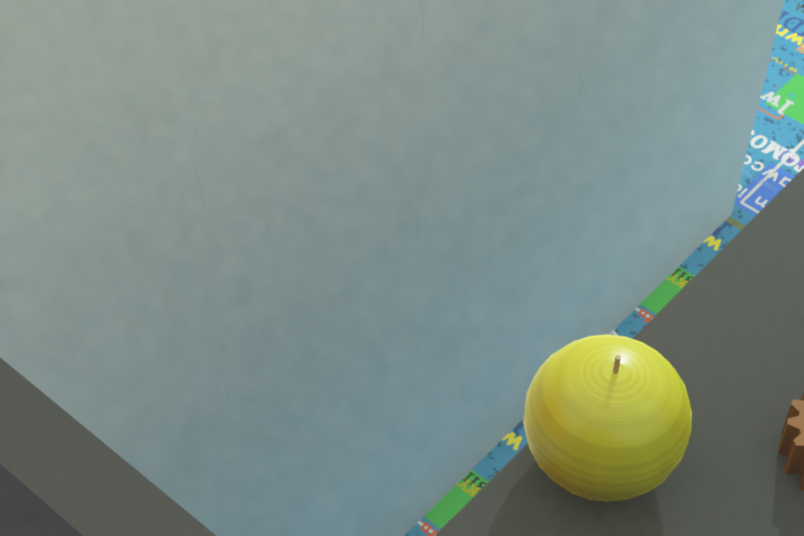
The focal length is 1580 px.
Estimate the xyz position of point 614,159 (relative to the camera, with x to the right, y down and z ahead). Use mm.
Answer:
(213, -109, 1589)

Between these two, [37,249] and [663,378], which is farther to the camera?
[37,249]

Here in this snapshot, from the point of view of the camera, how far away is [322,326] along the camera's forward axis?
4.221ft

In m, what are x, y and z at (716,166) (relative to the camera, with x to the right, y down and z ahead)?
(0.368, -0.119, 1.849)

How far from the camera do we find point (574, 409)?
26.43 inches

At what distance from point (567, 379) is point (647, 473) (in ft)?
0.172

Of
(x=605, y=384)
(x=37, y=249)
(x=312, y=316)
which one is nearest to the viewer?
(x=605, y=384)

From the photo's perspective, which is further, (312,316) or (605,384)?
(312,316)

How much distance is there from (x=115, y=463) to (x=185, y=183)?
2.207 feet

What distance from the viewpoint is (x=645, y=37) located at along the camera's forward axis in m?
1.489

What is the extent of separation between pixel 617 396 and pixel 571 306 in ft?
3.451

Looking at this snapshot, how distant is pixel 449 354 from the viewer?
4.995 ft

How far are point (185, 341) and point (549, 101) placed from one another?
43.9 cm

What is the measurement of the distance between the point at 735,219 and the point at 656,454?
1.359m

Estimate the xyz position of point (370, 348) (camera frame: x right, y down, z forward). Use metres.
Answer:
(-0.027, 0.070, 1.379)

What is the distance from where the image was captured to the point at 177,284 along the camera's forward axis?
1.086 metres

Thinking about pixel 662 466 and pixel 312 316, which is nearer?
pixel 662 466

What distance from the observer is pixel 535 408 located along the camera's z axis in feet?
2.254

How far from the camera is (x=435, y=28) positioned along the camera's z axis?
1.176m

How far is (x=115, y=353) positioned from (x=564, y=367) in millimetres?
469

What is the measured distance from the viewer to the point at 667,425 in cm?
67.3

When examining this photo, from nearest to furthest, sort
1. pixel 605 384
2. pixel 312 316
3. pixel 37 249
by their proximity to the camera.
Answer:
pixel 605 384 → pixel 37 249 → pixel 312 316

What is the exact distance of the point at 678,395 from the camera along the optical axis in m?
0.682
